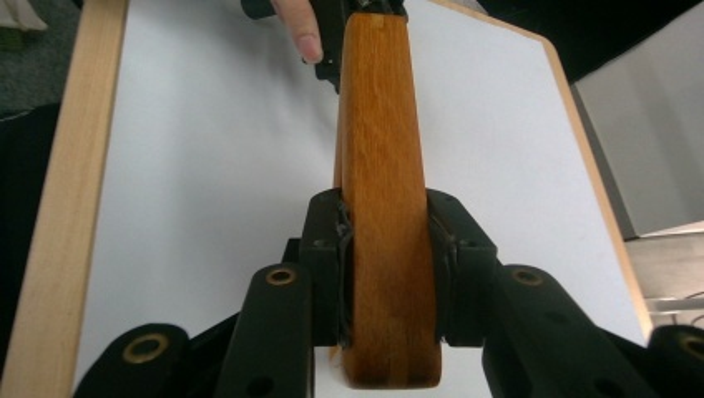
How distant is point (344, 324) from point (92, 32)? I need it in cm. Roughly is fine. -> 28 centimetres.
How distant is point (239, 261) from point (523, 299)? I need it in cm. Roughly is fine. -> 20 centimetres.
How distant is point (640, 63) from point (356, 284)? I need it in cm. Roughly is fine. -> 192 centimetres.
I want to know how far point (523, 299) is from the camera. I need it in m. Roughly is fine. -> 0.07 metres.
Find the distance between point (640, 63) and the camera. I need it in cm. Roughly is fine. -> 148 centimetres.
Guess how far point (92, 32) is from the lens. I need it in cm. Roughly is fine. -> 25 centimetres.
